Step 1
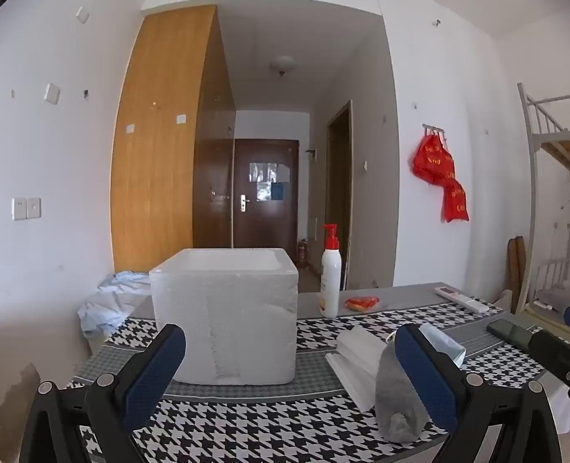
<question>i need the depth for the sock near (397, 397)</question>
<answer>22.0 cm</answer>
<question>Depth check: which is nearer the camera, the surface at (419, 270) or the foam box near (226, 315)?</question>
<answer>The foam box near (226, 315)</answer>
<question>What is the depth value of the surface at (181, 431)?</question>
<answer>19.8 cm</answer>
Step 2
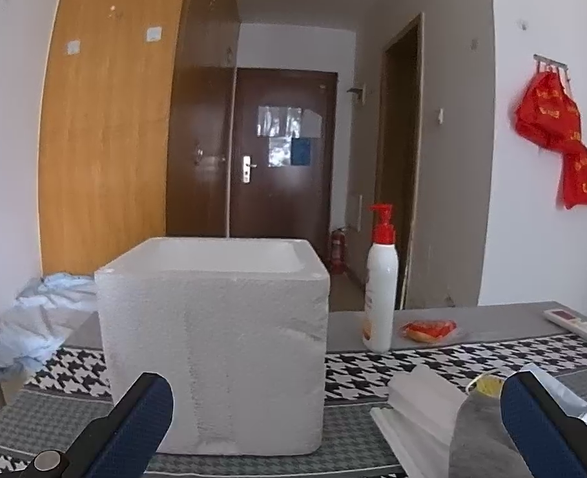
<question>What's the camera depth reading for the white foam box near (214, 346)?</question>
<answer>28.5 cm</answer>
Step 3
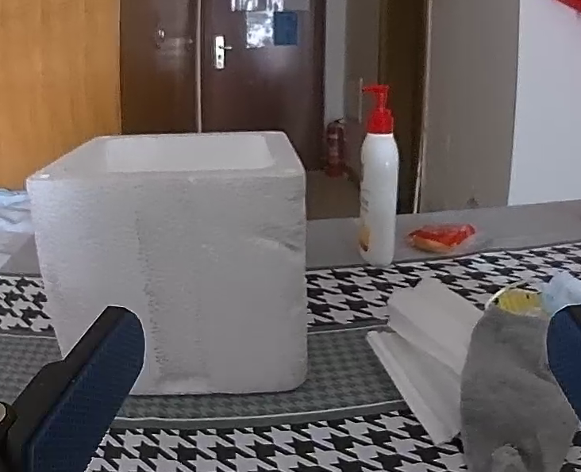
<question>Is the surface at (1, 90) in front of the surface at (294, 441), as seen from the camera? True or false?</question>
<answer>False</answer>
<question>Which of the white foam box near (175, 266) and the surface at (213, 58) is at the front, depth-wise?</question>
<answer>The white foam box near (175, 266)</answer>
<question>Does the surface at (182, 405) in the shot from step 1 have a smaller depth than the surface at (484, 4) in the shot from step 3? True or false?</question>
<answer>True</answer>
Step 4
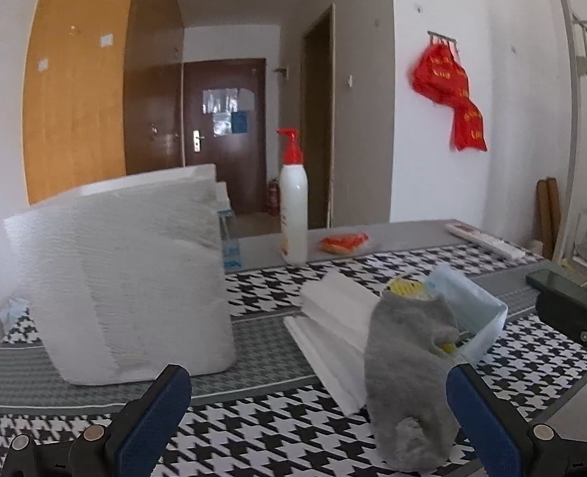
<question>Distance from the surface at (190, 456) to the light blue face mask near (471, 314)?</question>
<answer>27.9 cm</answer>
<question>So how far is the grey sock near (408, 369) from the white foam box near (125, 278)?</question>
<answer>20.8 cm</answer>
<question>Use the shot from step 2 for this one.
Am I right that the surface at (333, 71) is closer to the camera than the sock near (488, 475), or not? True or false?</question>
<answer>False</answer>
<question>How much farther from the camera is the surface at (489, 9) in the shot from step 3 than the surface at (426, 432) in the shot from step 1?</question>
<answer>134.0 cm</answer>
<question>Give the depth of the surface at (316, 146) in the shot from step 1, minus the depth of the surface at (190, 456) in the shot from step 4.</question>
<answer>337.3 cm</answer>
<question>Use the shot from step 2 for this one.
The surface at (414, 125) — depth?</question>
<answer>240.2 cm</answer>
